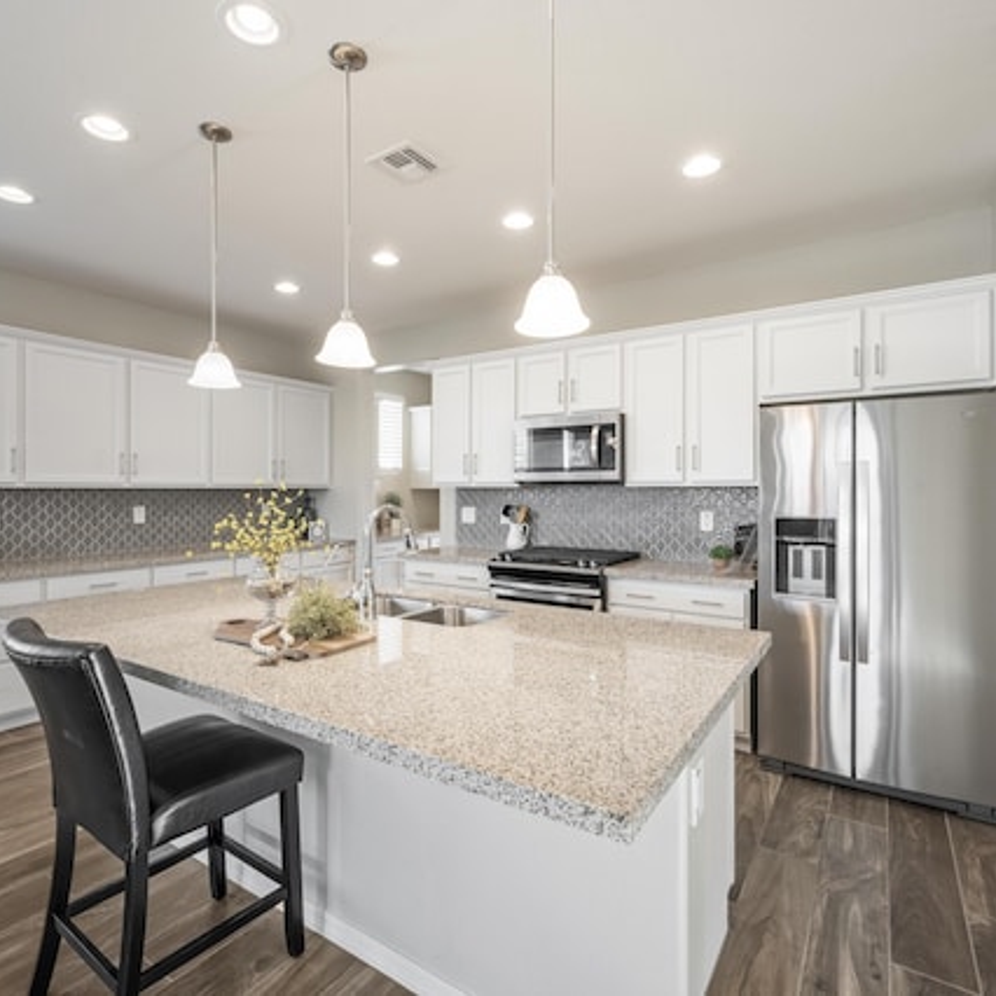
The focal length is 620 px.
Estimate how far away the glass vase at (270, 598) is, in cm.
192.3
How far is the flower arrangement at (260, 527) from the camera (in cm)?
197.3
